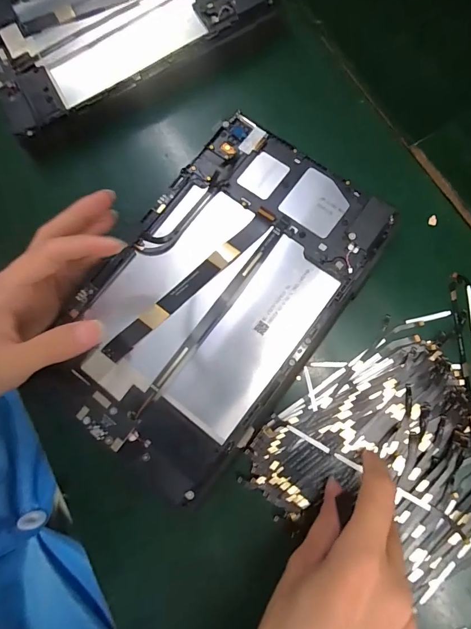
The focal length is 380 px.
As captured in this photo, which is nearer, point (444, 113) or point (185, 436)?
point (185, 436)

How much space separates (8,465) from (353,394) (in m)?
0.29

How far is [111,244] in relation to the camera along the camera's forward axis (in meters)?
0.23

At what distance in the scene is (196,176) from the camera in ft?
0.92

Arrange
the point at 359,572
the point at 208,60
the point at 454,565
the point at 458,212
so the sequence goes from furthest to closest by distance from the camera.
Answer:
the point at 208,60
the point at 458,212
the point at 454,565
the point at 359,572

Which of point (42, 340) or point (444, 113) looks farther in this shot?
point (444, 113)

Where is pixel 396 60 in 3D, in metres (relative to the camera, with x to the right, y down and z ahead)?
(0.138, -0.212, 0.297)

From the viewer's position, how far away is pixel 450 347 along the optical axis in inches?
9.66

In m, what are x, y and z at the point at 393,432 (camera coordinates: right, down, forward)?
(0.107, 0.077, 0.239)

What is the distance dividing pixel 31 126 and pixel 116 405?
23.2cm

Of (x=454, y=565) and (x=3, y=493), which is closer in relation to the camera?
(x=454, y=565)

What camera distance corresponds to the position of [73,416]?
264 millimetres

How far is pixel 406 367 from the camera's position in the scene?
24.6cm

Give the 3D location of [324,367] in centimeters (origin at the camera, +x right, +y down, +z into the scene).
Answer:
(6.7, 3.7, 26.3)

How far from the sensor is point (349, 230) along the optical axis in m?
0.25

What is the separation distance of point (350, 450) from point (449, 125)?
0.26 meters

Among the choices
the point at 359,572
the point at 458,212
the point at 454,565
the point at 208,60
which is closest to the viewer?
the point at 359,572

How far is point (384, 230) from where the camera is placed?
24.7cm

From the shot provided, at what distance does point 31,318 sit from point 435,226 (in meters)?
0.28

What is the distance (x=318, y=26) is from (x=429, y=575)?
1.362 feet

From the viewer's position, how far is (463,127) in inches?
10.65

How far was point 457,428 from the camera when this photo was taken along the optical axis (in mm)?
234
